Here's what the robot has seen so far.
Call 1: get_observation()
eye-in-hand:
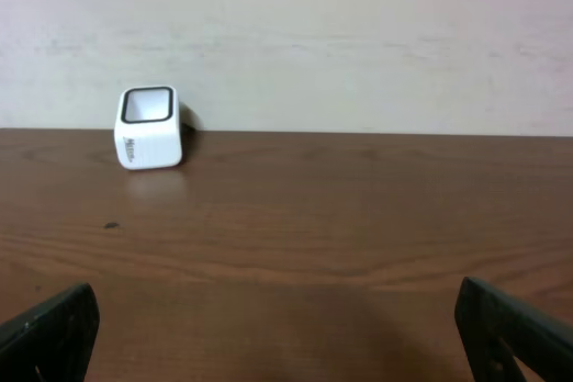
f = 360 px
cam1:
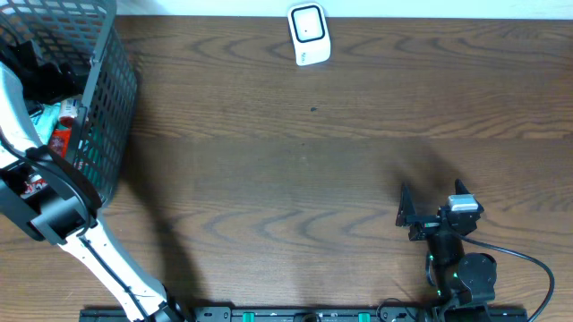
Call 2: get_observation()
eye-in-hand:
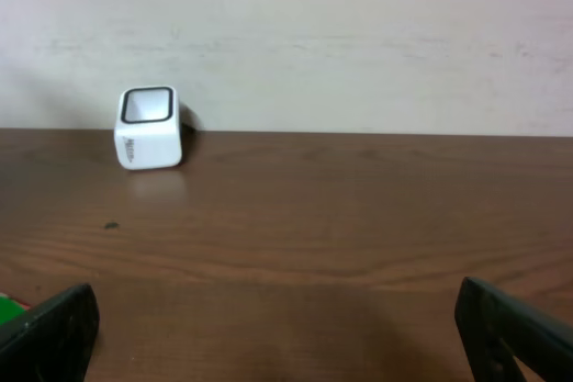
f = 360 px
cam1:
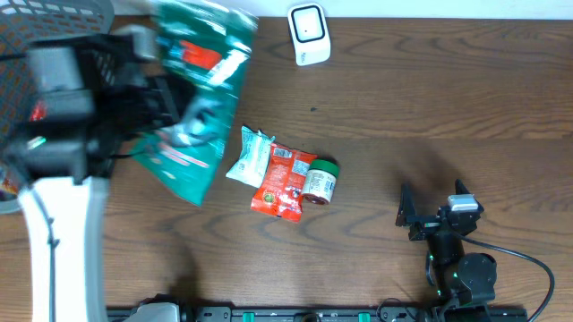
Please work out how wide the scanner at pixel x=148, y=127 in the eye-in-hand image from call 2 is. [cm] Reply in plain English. Around 8.9 cm, I'd say.
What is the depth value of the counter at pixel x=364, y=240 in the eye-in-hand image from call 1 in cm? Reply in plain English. 37.0 cm from the camera.
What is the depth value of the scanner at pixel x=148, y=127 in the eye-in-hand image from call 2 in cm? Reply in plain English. Roughly 48.6 cm.
